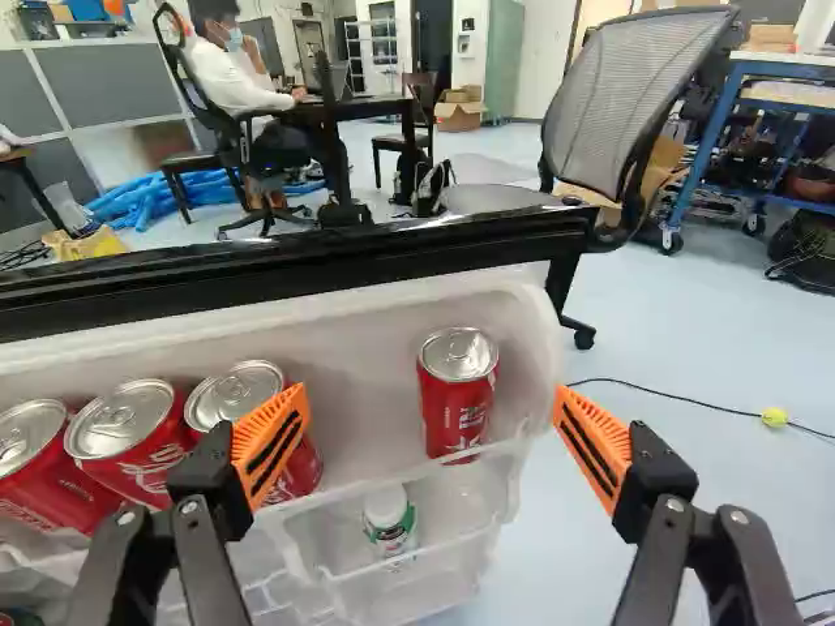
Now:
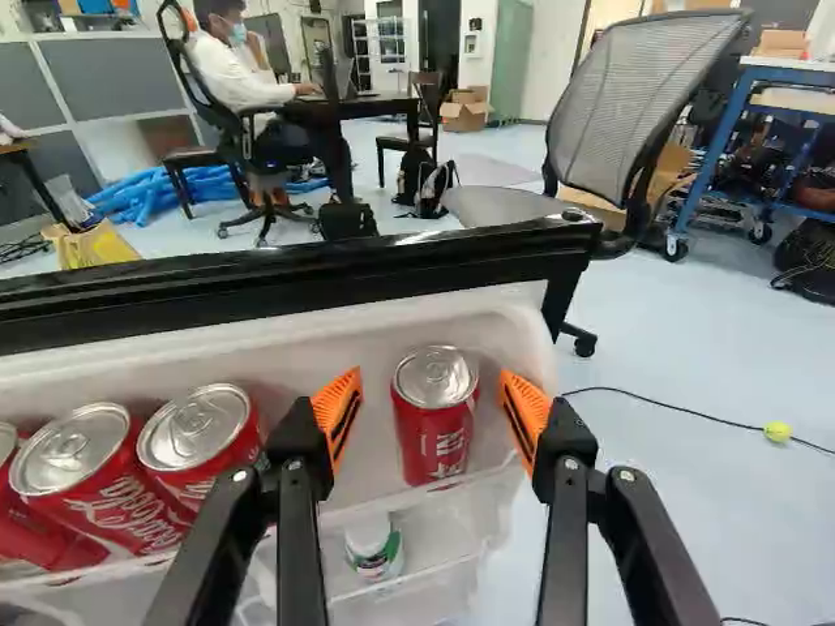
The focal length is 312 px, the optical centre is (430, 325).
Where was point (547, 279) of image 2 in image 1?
[550, 260]
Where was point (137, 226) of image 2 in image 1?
[136, 231]
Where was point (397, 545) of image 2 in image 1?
[413, 517]
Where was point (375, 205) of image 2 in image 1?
[372, 206]
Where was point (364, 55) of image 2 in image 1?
[357, 57]
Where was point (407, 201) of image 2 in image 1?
[404, 201]
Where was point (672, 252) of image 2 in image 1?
[668, 245]
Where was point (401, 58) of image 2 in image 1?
[393, 59]
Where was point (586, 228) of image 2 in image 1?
[585, 213]
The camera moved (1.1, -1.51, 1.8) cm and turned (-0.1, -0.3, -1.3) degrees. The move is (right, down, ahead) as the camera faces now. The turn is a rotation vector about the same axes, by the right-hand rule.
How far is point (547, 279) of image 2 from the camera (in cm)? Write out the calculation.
Match in image 1: (550, 260)
Lens distortion: small
With the camera's turn undone = (550, 260) rotated by (0.1, 0.3, 1.3) degrees = (553, 262)
Shift in y = 262 − 279 = -17 px
Pixels from centre = 262 − 325 = -63 px
Depth = (focal length × move down − pixels from centre × move ahead) / shift = (312 × (-1.51) − (-63) × 1.8) / (-17) = (-471.12 − (-113.4)) / (-17) = -357.72 / (-17) = 21.0 cm
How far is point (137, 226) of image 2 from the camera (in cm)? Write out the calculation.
Match in image 1: (136, 231)
Lens distortion: small
With the camera's turn undone = (136, 231) rotated by (0.1, 0.3, 1.3) degrees = (141, 224)
Shift in x = 141 − 137 = 4 px, too small to triangulate
Depth by eye ≈ 231.0 cm
